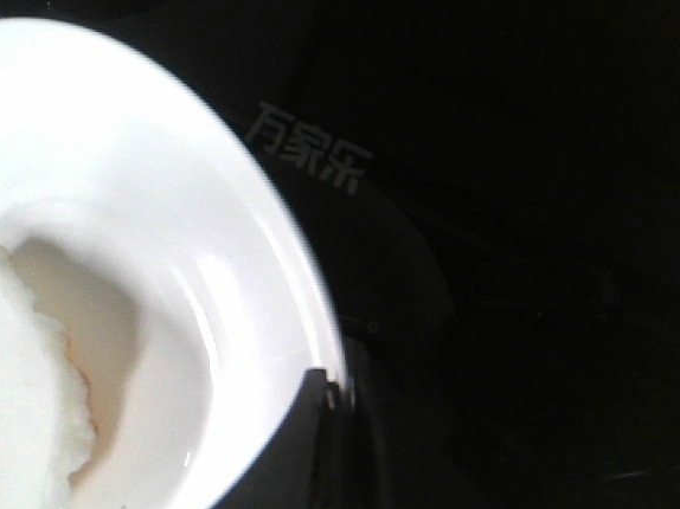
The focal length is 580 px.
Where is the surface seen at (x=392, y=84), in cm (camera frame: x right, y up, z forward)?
(1.7, 5.6, 19.1)

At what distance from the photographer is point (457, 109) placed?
0.184m

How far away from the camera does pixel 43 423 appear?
6.24 inches

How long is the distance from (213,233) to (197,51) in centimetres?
10.1

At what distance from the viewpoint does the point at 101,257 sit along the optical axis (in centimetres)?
16.1

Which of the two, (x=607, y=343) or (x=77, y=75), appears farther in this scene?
(x=607, y=343)

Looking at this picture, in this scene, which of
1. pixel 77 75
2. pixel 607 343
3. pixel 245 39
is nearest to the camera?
pixel 77 75

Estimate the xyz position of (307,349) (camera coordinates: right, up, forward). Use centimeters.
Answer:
(-0.7, -2.2, 13.3)

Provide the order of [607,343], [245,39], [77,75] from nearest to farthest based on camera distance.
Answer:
[77,75] < [607,343] < [245,39]

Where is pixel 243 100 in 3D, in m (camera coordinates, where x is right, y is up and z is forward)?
(-0.034, 0.055, 0.207)

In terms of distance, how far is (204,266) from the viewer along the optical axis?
149mm

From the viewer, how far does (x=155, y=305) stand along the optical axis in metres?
0.157

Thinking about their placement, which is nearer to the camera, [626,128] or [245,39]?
[626,128]

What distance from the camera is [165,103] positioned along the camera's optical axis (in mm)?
138

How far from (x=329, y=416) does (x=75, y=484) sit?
4.15 inches

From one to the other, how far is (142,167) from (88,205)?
0.97 inches

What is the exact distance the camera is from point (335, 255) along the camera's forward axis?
194 millimetres

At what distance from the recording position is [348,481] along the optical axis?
0.086m

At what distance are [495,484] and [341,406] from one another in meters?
0.096

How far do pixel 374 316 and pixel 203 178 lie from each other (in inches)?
2.92

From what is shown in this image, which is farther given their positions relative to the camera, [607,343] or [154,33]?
[154,33]

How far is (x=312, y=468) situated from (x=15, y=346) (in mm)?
118

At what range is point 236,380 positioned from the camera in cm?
15.0
